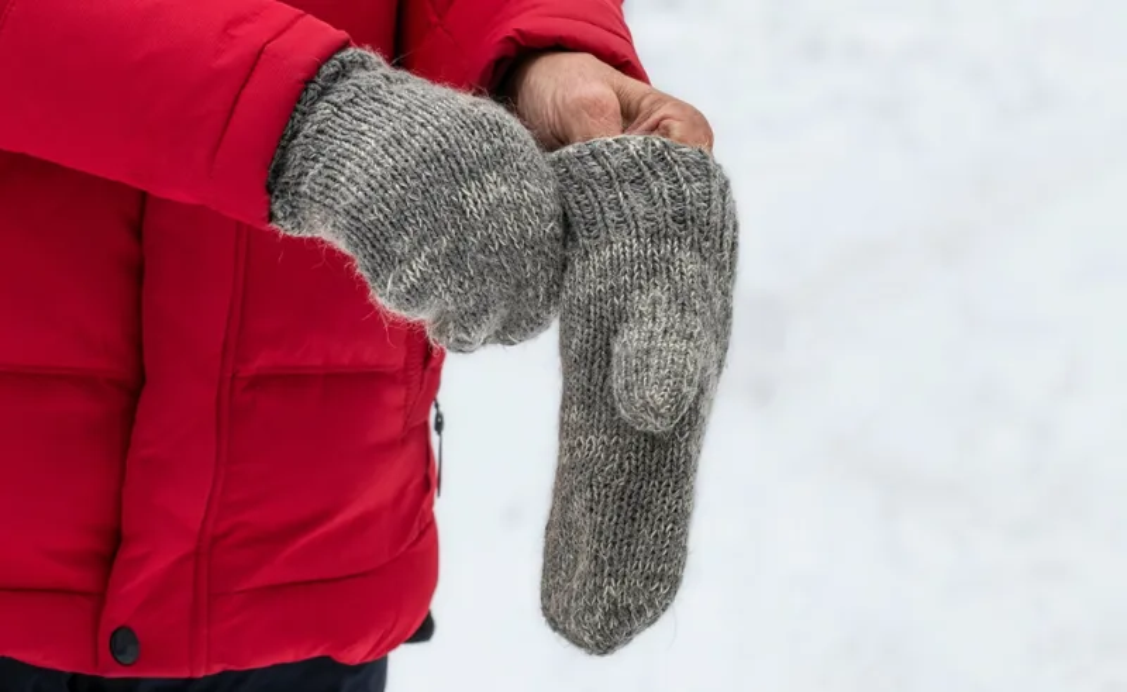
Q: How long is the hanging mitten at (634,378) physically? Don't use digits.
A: Twenty-six centimetres.
